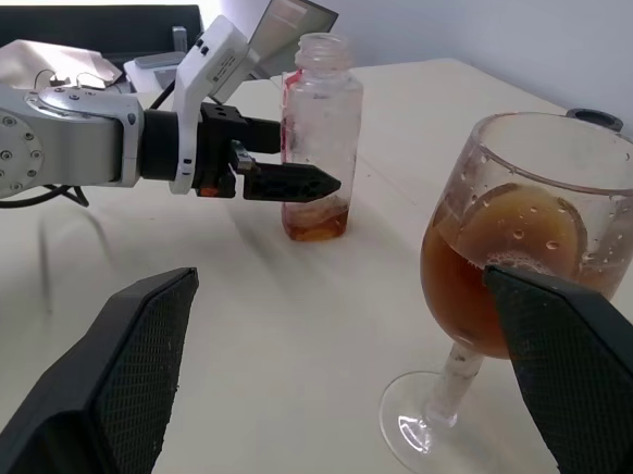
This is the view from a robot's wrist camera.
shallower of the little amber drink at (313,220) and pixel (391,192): The little amber drink at (313,220)
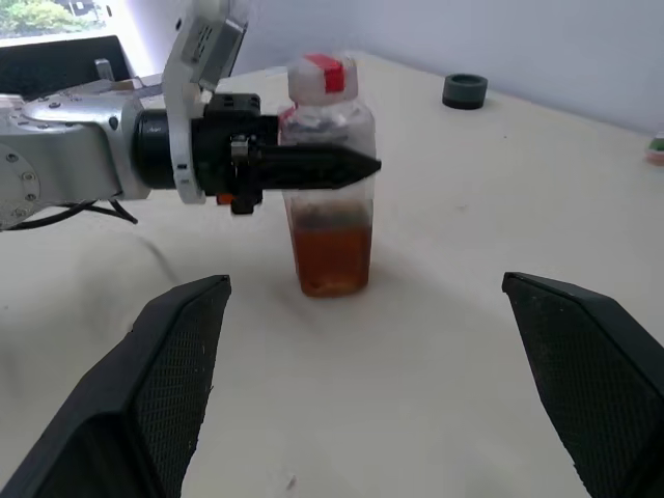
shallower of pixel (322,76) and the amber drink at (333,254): Pixel (322,76)
